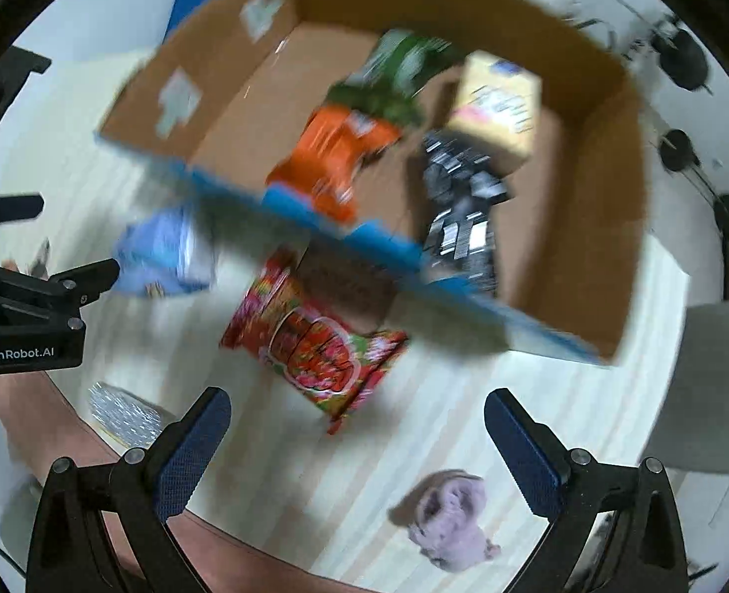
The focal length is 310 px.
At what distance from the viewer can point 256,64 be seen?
21.9 centimetres

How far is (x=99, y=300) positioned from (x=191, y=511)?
210 millimetres

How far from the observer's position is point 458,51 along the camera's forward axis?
0.199 metres

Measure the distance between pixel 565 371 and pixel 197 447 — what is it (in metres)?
0.258

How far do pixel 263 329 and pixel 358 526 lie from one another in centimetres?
17.5

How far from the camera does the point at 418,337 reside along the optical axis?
20.9 centimetres

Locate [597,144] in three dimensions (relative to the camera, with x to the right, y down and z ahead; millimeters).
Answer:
(185, -121, 168)

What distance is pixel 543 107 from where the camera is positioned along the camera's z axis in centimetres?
21.5

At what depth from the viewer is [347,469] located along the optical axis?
20.1 cm

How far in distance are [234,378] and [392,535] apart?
18.1 centimetres

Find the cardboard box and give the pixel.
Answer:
(627,174)

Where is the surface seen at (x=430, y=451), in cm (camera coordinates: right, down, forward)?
(4.9, 11.4, 20.4)

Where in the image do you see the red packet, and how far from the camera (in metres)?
(317, 345), 0.187 metres

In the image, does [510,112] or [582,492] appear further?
[510,112]

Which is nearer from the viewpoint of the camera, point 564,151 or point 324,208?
point 324,208

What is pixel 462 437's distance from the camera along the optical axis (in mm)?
205

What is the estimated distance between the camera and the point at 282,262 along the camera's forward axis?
0.641 ft

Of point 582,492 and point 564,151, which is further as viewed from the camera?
point 564,151

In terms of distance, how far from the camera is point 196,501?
193 millimetres
